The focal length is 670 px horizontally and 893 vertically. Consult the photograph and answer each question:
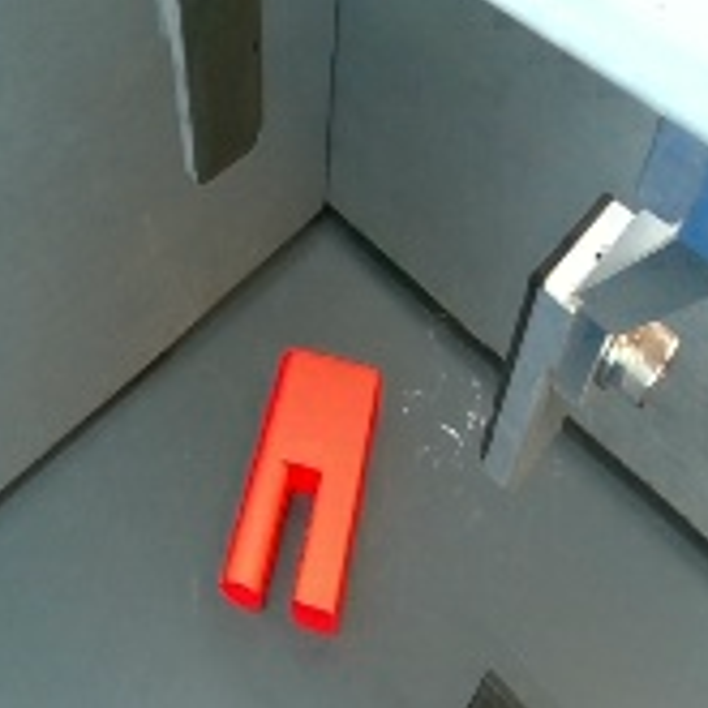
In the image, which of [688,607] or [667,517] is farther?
[667,517]

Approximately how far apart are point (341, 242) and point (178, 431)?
0.441 ft

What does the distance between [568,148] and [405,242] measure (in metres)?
0.092

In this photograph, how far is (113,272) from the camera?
33.7cm

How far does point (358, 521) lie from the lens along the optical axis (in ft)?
1.043

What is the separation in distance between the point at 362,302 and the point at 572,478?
0.133 metres

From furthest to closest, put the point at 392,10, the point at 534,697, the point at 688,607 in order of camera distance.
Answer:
1. the point at 392,10
2. the point at 688,607
3. the point at 534,697

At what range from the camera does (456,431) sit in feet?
1.136

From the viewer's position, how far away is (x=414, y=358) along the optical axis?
368 mm

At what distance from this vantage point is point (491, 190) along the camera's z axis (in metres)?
0.366

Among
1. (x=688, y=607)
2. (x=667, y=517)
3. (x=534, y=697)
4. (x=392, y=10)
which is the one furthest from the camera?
(x=392, y=10)

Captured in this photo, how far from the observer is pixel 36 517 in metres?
0.309

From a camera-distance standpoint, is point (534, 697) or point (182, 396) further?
point (182, 396)

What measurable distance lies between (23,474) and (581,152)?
0.990 ft

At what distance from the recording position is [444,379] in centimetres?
36.2

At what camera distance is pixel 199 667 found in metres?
0.279

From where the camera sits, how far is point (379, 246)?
39.4 cm

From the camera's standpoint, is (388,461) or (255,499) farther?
(388,461)

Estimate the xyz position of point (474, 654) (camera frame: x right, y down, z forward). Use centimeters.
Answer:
(5.2, 9.8, 28.9)

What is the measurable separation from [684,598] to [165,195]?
0.957 ft

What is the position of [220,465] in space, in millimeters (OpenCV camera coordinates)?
(-66, 42, 329)

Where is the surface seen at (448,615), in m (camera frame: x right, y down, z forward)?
(0.042, 0.088, 0.297)

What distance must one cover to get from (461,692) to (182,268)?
0.696 feet
